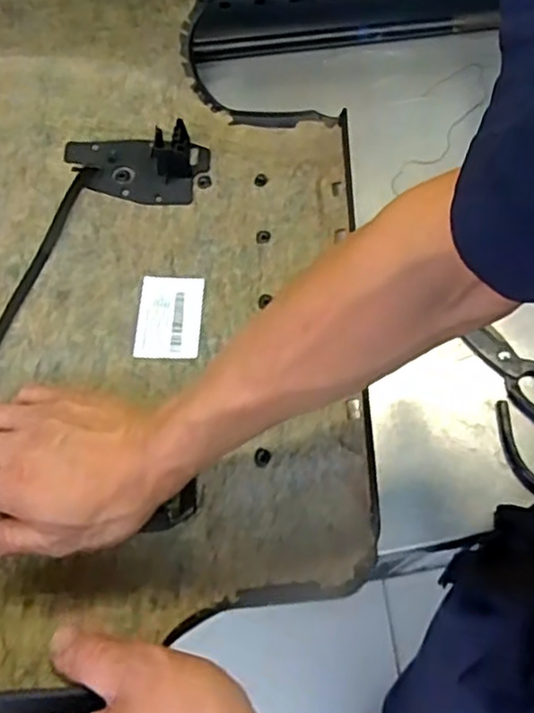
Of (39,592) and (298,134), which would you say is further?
(298,134)

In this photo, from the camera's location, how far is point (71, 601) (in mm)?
519

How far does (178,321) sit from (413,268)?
12.59 inches

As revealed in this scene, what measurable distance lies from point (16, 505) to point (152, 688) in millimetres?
164

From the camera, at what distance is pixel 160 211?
60.5cm

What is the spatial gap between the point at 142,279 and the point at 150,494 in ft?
0.657

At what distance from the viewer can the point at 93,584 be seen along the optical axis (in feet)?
1.726

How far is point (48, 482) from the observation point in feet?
1.489

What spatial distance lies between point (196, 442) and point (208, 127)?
363 millimetres

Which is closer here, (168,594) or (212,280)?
(168,594)

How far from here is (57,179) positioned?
60.5 cm

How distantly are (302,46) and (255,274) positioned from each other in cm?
29.6

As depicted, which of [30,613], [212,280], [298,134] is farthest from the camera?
[298,134]

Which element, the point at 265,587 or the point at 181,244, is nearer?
the point at 265,587

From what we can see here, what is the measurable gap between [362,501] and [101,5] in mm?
466

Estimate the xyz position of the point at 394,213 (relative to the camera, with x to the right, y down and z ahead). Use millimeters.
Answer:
(57, -64, 296)

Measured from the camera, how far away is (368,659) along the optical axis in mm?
1357

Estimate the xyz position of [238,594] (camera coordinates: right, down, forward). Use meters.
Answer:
(-0.016, 0.159, 0.536)

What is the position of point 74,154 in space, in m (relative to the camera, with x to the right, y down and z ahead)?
(-0.171, -0.183, 0.612)

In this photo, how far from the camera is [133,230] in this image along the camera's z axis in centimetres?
59.6

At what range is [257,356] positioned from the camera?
37.2 cm

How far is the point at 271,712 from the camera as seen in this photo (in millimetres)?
1326

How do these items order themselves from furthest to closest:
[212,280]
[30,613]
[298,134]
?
[298,134] → [212,280] → [30,613]
